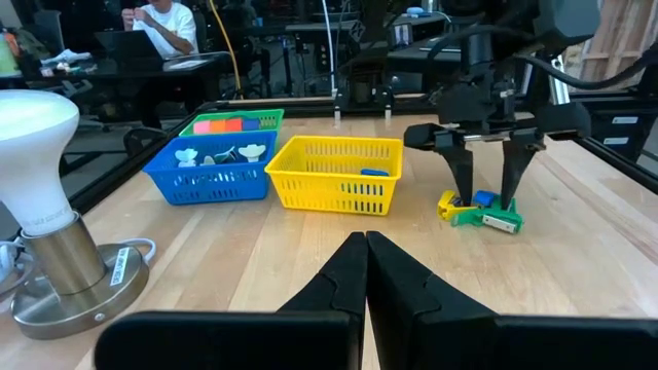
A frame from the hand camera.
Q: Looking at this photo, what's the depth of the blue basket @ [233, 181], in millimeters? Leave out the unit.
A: 408
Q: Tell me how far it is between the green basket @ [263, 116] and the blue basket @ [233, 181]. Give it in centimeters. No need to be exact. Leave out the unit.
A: 21
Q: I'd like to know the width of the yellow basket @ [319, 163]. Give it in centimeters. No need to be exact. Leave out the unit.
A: 15
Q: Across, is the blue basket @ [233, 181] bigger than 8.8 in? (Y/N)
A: N
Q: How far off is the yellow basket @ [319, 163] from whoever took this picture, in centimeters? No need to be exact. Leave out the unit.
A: 48
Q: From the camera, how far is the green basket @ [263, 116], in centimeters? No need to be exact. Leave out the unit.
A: 59
